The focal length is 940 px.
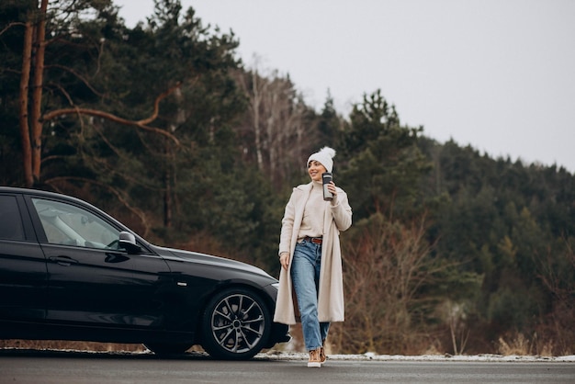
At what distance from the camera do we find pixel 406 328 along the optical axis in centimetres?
2919

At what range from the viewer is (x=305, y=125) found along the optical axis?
74.2 m

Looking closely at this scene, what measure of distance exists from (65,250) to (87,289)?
1.37 ft

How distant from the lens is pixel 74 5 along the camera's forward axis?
92.0ft

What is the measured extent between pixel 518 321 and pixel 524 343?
35.9 metres

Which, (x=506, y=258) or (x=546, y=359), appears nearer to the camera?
(x=546, y=359)

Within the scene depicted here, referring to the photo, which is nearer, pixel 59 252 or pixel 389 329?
pixel 59 252

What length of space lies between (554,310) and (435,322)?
646 cm

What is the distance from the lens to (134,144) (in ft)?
128

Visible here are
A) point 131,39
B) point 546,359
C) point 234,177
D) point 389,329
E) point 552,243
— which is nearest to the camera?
point 546,359

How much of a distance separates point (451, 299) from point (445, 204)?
18.5ft

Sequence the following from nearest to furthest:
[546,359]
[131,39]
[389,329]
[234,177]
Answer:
[546,359], [389,329], [131,39], [234,177]

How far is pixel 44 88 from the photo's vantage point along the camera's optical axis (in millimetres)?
30359

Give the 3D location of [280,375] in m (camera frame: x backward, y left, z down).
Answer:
(-7.85, 0.06, 1.53)

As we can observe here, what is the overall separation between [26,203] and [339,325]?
2048 cm

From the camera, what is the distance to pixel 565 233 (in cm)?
4472

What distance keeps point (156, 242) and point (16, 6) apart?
14590mm

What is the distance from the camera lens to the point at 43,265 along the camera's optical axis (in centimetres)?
851

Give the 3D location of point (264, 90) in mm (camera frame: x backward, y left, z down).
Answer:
(-69188, 1728, -7487)

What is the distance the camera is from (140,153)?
39.5 meters

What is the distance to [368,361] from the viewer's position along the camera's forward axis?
403 inches

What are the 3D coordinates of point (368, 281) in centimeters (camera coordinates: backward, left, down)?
(-3144, -272, 300)

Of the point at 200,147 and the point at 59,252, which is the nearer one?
the point at 59,252
